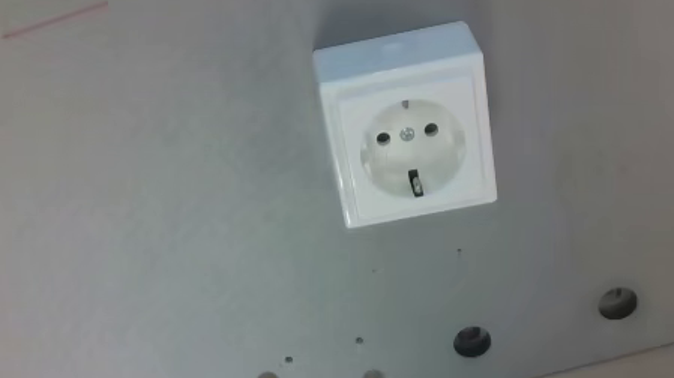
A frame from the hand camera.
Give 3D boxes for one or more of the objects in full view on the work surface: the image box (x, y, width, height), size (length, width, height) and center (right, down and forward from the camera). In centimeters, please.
- white power socket: [314, 22, 183, 206], [6.1, 6.0, 5.1], [2.6, -2.8, 36.8] cm

